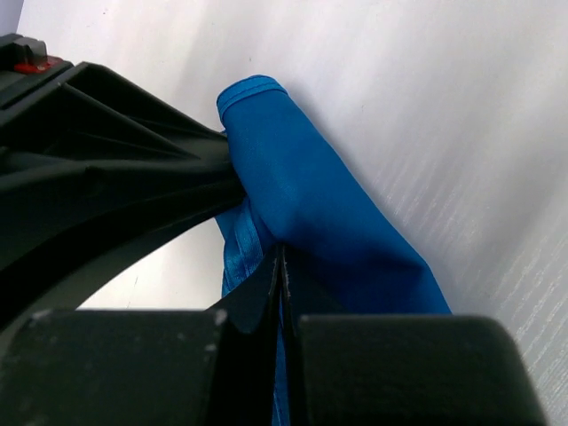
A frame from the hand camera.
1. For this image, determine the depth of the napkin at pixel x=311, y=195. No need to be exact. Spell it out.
thirteen centimetres
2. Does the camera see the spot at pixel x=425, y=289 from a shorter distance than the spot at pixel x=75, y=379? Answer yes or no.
no
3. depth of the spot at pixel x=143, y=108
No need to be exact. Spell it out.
fourteen centimetres
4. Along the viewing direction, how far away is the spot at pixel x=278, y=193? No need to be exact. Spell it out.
thirteen centimetres
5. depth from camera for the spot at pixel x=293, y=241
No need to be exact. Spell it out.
thirteen centimetres
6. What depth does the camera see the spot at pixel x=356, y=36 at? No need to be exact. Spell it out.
fifteen centimetres
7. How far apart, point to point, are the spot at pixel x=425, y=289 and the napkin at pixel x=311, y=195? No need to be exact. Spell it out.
five centimetres
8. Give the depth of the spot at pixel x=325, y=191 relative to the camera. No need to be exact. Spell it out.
thirteen centimetres
